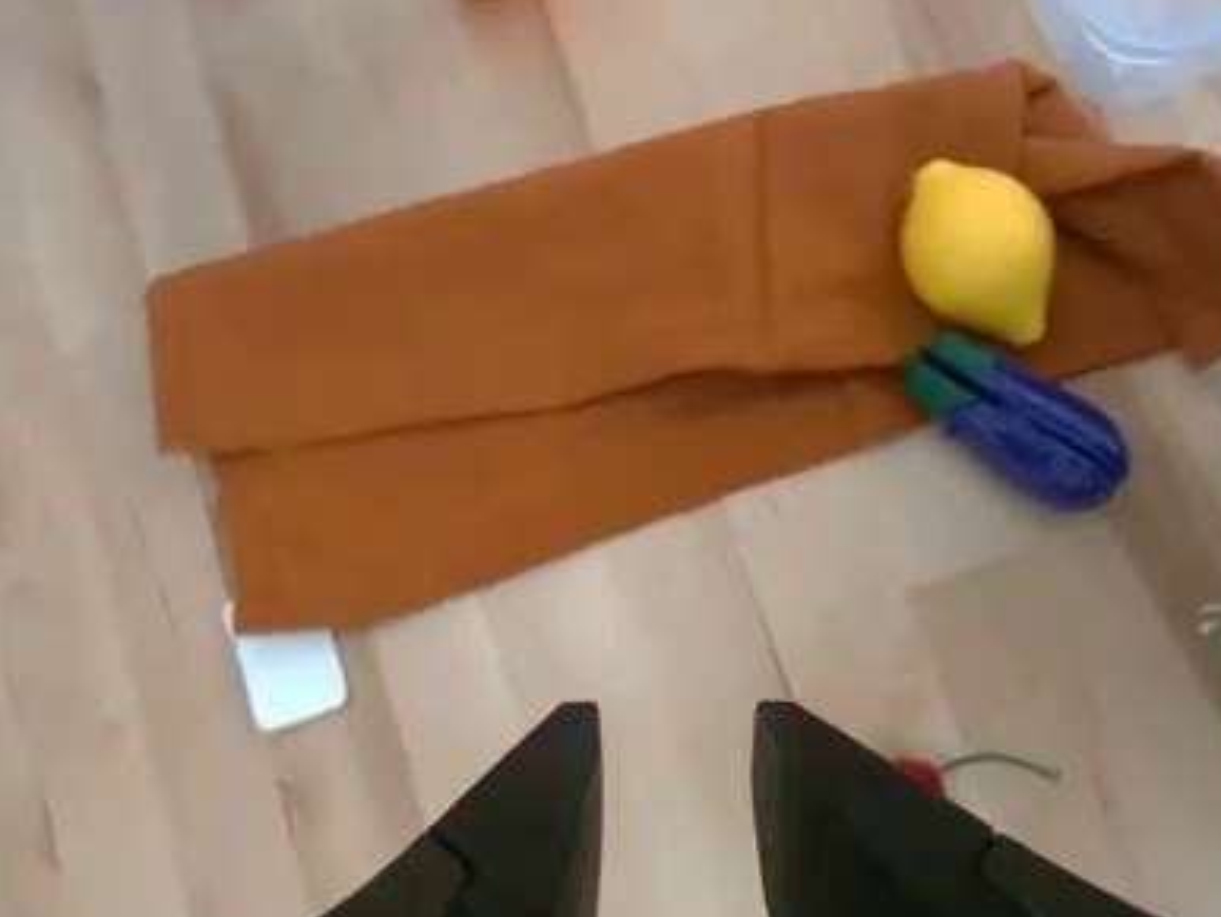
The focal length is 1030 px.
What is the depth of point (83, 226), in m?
0.415
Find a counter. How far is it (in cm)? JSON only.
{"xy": [4, 248], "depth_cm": 42.1}
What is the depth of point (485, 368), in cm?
36.9
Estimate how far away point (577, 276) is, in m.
0.364
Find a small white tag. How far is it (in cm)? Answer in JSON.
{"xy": [283, 675], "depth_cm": 36.9}
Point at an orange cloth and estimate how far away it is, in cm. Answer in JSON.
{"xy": [634, 352], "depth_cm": 35.4}
